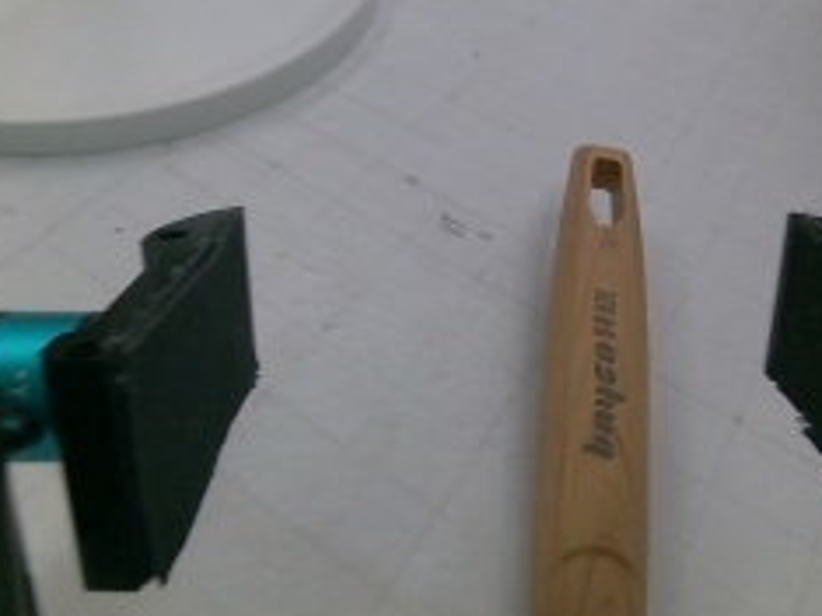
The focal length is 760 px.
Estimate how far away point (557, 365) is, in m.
0.166
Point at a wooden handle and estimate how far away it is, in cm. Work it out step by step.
Pixel: (592, 414)
Endpoints: (543, 393), (645, 393)
Size in the image = 645 − 543 = 102 px
Physical size ≈ 2.1 cm
Distance = focal length × physical size / size in the image = 760 × 2.1 / 102 = 15.6 cm
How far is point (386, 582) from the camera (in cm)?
15.1
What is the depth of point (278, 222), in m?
0.212
